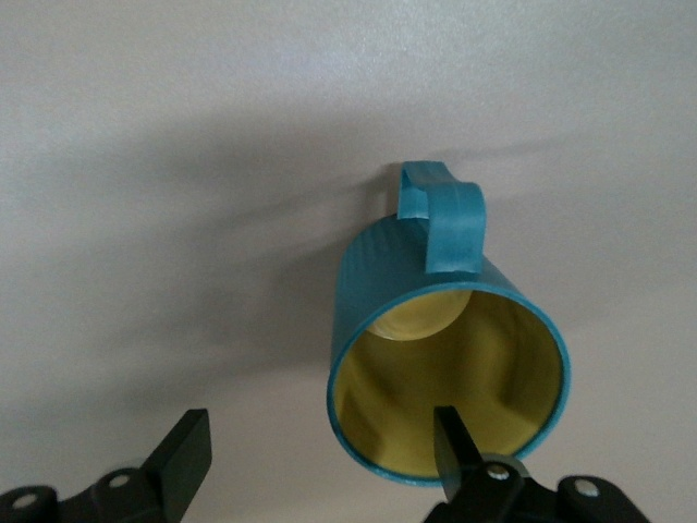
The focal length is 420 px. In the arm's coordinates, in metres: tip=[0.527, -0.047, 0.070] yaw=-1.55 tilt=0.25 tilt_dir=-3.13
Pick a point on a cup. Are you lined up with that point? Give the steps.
Cup: pixel (444, 354)
Spot straight below the gripper: (330, 320)
Gap right in the picture ~ 0.060 m
Gap up in the picture ~ -0.008 m
Picture right, in the arm's axes = (cos(yaw), sin(yaw)) = (cos(-1.55), sin(-1.55)) = (0.021, -1.000)
Picture up, in the arm's axes = (-sin(yaw), cos(yaw)) = (1.000, 0.021)
Move = gap right * picture right + gap up * picture up = 0.060 * (0.021, -1.000) + (-0.008) * (1.000, 0.021) = (-0.007, -0.060) m
New position = tip + move = (0.527, -0.047) + (-0.007, -0.060) = (0.520, -0.107) m
Distance to move = sqrt((-0.007)**2 + (-0.060)**2) = 0.060 m
Lined up (within 0.02 m)? 0.060 >= 0.02, so no
